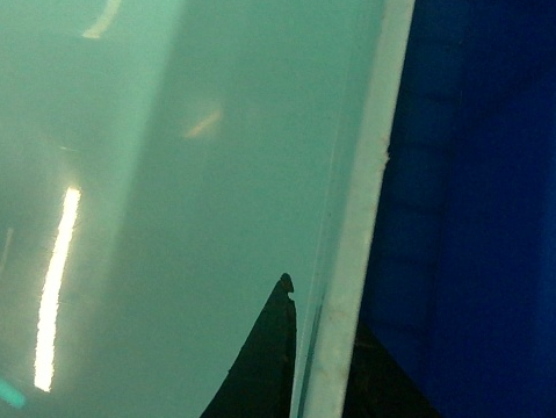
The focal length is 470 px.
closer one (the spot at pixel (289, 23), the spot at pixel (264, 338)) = the spot at pixel (264, 338)
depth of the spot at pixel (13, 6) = 0.177 meters
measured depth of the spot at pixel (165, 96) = 0.160 meters
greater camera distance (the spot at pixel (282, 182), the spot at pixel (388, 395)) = the spot at pixel (282, 182)
